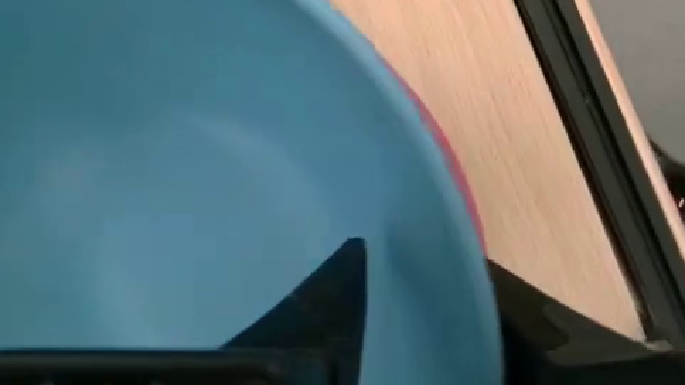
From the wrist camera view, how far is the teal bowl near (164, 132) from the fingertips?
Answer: ~8.9 cm
